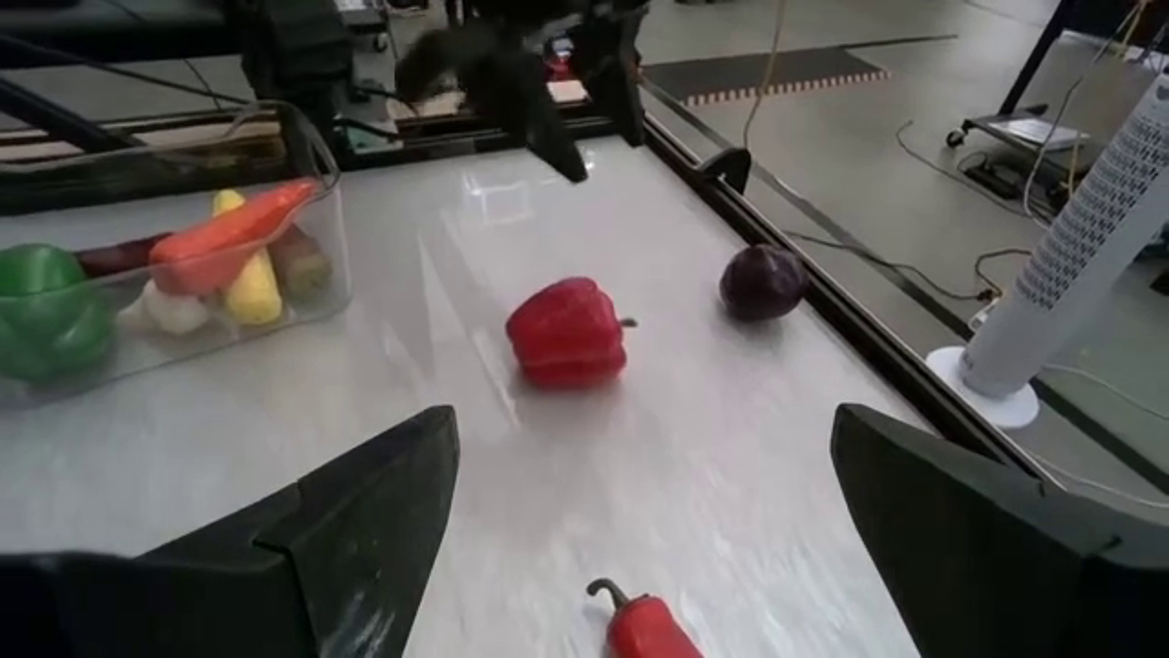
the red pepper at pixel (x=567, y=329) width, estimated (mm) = 80
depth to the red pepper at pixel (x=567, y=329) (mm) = 403
